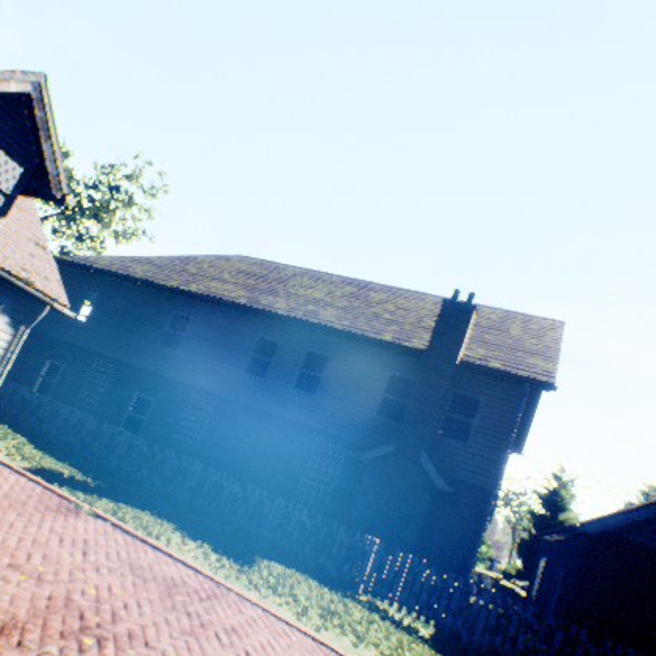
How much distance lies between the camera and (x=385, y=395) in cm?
1605

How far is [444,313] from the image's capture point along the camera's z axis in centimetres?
1602

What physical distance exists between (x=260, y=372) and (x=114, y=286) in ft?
26.4

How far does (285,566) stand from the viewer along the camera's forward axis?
10.5m

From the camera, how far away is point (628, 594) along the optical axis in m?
12.4

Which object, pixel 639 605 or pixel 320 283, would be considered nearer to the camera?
pixel 639 605

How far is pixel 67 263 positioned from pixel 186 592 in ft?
62.8

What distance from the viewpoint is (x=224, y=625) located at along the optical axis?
19.7 ft

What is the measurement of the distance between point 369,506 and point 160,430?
826 cm

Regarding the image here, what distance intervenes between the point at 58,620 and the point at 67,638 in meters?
0.30

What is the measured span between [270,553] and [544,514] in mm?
32362

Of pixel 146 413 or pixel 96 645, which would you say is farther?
pixel 146 413

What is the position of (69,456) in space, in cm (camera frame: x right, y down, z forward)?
(-704, 354, 1288)

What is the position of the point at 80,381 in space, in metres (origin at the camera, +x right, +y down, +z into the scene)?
(-10.07, 2.25, 19.51)

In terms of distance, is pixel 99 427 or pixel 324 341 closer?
pixel 99 427

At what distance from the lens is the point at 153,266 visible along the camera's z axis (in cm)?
2251

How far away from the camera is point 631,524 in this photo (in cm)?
1300

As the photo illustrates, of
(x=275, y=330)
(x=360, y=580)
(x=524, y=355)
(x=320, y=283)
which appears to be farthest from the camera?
(x=320, y=283)

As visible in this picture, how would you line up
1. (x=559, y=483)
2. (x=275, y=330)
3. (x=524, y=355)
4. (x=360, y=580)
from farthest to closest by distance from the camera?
(x=559, y=483) > (x=275, y=330) > (x=524, y=355) > (x=360, y=580)

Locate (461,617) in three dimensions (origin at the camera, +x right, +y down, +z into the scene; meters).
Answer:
(2.86, 6.28, 10.49)

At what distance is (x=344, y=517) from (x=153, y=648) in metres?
10.8

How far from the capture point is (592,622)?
1232 cm

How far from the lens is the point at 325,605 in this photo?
8.90 m
